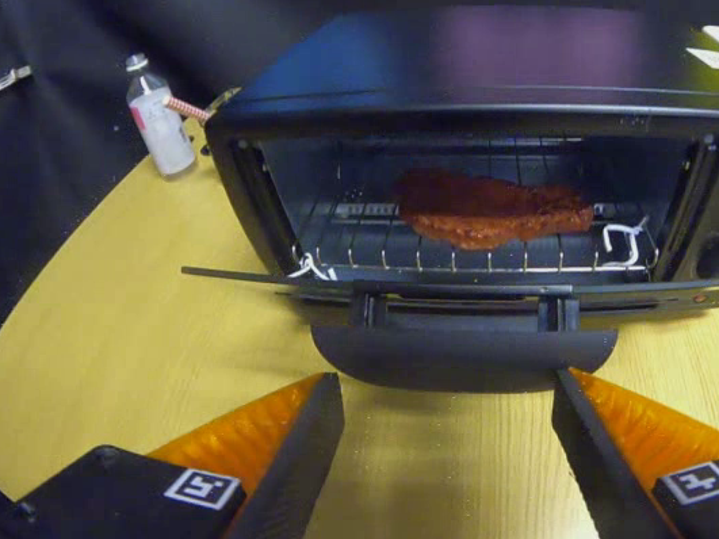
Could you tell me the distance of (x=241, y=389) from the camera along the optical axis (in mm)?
287

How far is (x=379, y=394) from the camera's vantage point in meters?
0.275

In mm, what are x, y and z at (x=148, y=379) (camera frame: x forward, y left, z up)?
(306, 165, -102)

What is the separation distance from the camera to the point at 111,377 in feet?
1.031

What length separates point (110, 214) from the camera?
51.5cm

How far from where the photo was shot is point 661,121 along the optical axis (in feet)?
0.419

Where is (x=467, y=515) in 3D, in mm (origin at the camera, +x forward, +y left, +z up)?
(198, -48, -154)

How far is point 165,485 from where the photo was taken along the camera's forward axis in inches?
3.10

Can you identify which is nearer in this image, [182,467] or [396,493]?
[182,467]

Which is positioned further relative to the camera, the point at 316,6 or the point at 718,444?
the point at 316,6

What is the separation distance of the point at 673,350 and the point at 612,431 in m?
0.186

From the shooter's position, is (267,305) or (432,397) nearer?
(432,397)

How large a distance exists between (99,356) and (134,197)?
0.289 m

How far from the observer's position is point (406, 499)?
21.5cm

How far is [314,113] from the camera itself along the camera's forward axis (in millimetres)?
166

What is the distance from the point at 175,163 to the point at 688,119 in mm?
550

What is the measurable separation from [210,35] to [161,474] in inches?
32.08

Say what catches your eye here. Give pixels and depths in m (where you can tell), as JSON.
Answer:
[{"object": "black toaster oven", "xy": [511, 103]}, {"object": "small bottle", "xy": [159, 117], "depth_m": 0.480}, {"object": "wire rack", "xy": [362, 239]}, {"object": "wooden table", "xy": [104, 347], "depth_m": 0.341}]
